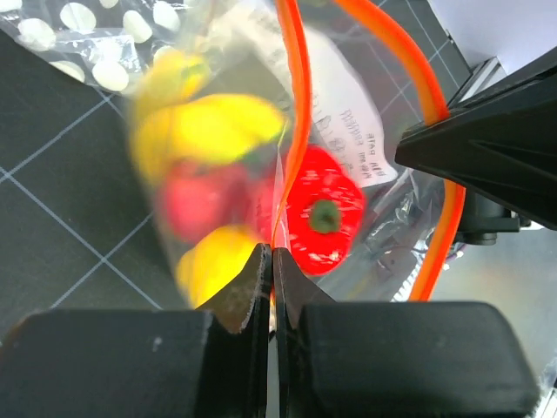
Measured from the camera, the closer of the spot at pixel x=451, y=182 and the spot at pixel x=251, y=268 is the spot at pixel x=251, y=268.
The estimated depth of the spot at pixel x=535, y=306 from the camera is 602 mm.
Looking through the camera, the spot at pixel x=463, y=106 is about 150 mm away.
Weighing the spot at pixel x=93, y=142 against the spot at pixel x=475, y=156 for camera distance, the nearer is the spot at pixel x=475, y=156.
Along the camera's viewing axis, the spot at pixel x=498, y=76 is 572 mm out.
The spot at pixel x=475, y=156 and the spot at pixel x=535, y=306 sit about 617 mm from each other.
In the real scene, the spot at pixel x=498, y=76 and the spot at pixel x=451, y=182 are separated by 539 mm, point to point.
